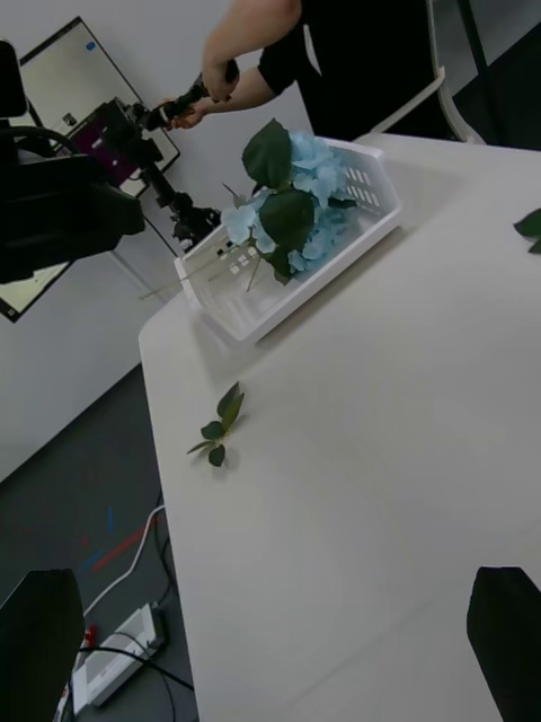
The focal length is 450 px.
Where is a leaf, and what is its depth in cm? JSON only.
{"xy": [269, 156], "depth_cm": 69.6}
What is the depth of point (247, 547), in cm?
49.5
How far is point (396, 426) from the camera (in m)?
0.48
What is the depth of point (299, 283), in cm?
76.5
